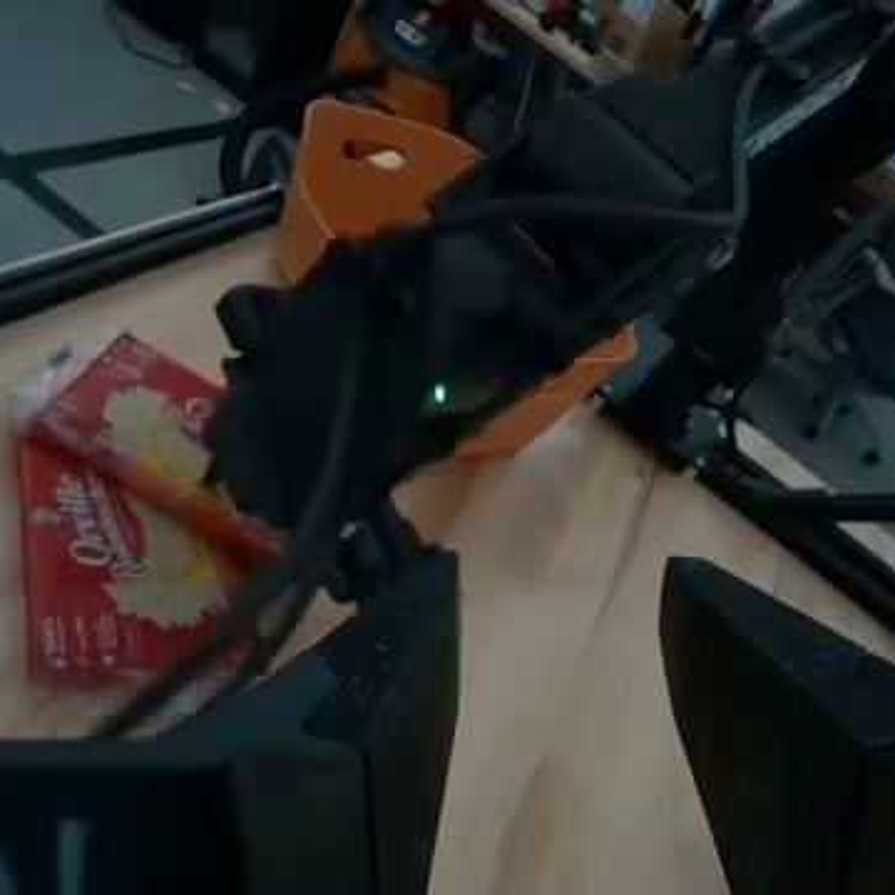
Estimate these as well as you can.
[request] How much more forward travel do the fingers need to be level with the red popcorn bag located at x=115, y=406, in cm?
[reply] Approx. 30.6 cm.
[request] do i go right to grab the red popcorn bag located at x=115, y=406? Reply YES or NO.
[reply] NO
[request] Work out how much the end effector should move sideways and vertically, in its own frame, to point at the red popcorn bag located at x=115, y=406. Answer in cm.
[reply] 21.3 cm to the left, 6.4 cm down.
